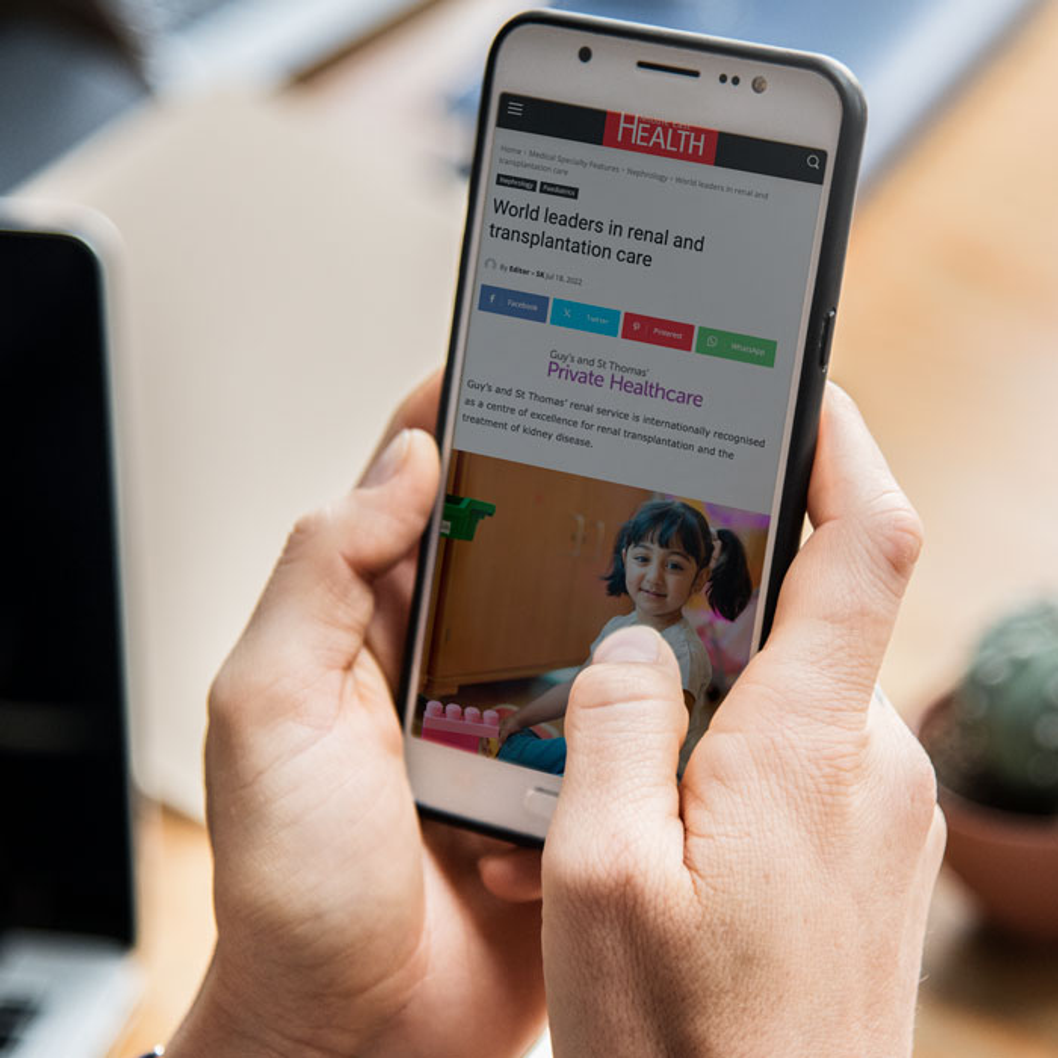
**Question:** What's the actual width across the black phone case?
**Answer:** 68 mm

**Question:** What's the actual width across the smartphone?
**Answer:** 68 mm

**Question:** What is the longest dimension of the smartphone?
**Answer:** 151 mm

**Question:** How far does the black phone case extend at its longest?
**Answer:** 147 mm

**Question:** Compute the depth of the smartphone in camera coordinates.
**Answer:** 379 mm

